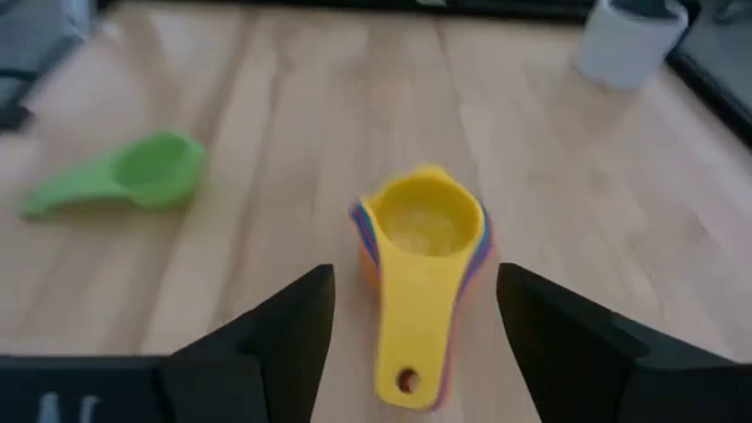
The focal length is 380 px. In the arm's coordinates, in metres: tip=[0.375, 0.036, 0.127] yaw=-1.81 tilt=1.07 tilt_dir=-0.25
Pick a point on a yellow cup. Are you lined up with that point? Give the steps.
Yellow cup: pixel (421, 221)
Where the gripper would land if lowered vertically: (395, 371)
Error right in the image ≈ 0.020 m
Error up in the image ≈ 0.099 m
Image right, in the arm's axes = (cos(yaw), sin(yaw)) = (cos(-1.81), sin(-1.81)) = (-0.237, -0.972)
Image up, in the arm's axes = (-sin(yaw), cos(yaw)) = (0.972, -0.237)
Move = error right × image right + error up × image up = 0.020 × (-0.237, -0.972) + 0.099 × (0.972, -0.237) = (0.091, -0.043) m
New position = tip + move = (0.375, 0.036) + (0.091, -0.043) = (0.466, -0.007) m
Length of the move = √(0.091² + (-0.043)²) = 0.101 m
Lined up (within 0.02 m)? 0.101 ≥ 0.02, so no
